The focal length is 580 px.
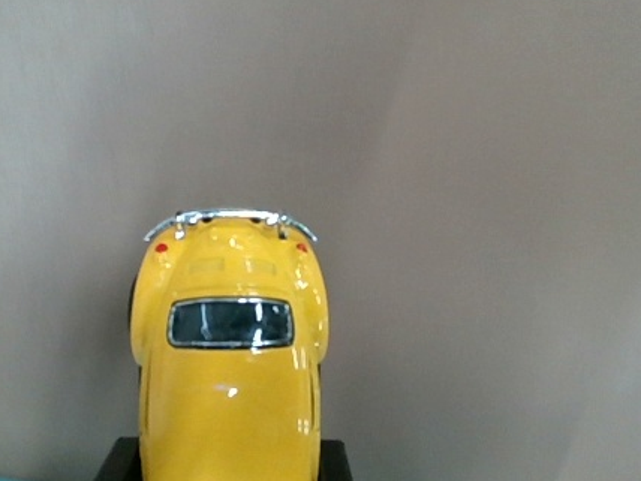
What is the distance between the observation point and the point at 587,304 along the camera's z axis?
34.7 cm

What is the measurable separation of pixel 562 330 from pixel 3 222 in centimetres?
29.9

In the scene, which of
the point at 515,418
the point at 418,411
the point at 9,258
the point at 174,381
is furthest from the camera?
the point at 515,418

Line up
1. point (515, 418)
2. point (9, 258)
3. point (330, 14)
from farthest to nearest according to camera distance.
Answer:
point (515, 418) > point (330, 14) > point (9, 258)

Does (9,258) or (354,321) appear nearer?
(9,258)

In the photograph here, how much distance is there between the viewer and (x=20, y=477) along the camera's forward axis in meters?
0.252

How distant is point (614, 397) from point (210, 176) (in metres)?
0.277

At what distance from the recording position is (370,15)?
0.916ft

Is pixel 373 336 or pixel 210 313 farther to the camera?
pixel 373 336

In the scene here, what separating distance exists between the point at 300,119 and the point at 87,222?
0.355ft

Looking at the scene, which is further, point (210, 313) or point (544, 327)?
point (544, 327)

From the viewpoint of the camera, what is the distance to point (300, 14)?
0.878 feet

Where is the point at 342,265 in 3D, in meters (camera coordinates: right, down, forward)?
(0.010, 0.013, 0.292)

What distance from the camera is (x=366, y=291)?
298 millimetres

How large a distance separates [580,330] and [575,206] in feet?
0.239

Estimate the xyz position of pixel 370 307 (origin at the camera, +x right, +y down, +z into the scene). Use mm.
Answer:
(25, 34, 300)

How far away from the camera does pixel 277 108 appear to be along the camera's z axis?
0.270 m

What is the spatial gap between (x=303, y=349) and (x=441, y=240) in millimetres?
193

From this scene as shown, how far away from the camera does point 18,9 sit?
228mm

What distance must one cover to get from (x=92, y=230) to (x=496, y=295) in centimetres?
21.3

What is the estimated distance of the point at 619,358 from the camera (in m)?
0.361

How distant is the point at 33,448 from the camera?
0.252 meters

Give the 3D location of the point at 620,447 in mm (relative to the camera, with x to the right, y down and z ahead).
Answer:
(184, 127, 371)
